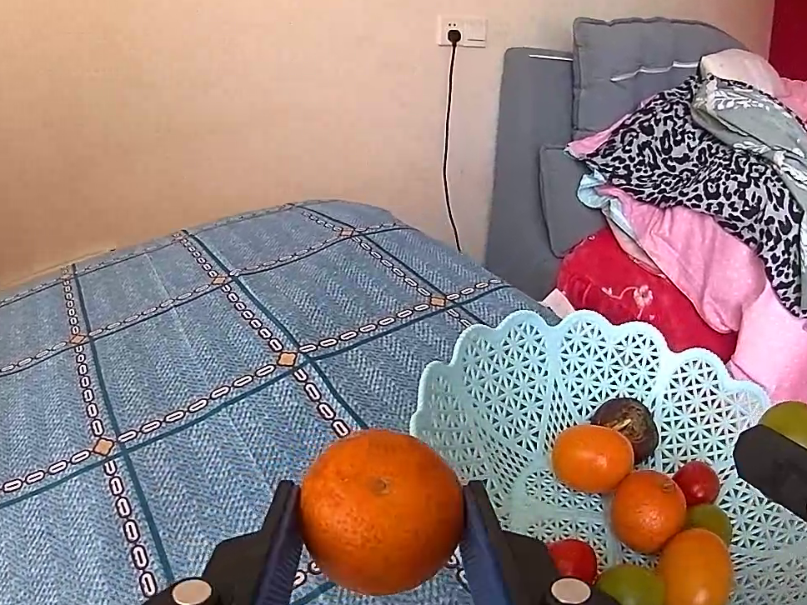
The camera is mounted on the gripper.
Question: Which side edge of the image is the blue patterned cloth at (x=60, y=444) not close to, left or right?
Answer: right

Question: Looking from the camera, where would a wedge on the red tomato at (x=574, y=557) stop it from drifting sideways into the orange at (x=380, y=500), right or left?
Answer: left

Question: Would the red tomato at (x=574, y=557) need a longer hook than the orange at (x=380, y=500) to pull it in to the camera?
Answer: yes

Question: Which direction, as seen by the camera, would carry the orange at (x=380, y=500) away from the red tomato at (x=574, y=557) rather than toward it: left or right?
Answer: left

